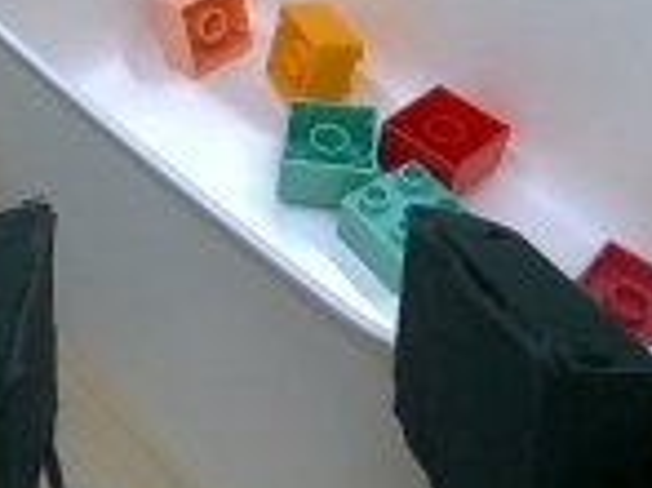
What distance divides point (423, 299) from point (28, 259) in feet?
0.12

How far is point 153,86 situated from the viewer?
377 mm

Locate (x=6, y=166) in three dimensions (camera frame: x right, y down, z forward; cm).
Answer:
(-8.3, -2.0, 24.2)

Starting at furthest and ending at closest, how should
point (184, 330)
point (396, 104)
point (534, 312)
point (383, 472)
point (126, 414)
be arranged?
point (396, 104) → point (126, 414) → point (184, 330) → point (383, 472) → point (534, 312)

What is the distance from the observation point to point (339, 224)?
0.33 meters

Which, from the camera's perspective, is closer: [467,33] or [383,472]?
[383,472]

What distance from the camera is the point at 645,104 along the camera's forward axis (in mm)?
310

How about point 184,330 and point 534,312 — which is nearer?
point 534,312

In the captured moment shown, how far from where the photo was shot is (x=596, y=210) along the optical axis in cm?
34.1

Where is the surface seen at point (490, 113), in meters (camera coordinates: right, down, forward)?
(0.056, -0.046, 0.355)

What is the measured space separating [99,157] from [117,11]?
0.666 ft

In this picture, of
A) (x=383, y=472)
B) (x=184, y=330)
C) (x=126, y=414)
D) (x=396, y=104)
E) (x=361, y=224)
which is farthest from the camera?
(x=396, y=104)

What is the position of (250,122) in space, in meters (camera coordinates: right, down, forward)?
(-0.029, -0.047, 0.369)

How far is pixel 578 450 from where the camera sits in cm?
7.6

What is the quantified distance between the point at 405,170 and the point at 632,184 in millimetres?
70

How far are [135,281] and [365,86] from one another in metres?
0.18

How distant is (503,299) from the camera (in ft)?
0.28

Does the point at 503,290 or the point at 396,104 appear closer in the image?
the point at 503,290

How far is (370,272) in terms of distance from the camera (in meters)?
0.33

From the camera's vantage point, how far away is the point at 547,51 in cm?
32.4

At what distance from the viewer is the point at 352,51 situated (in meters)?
0.36

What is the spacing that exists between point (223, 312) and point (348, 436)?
33mm
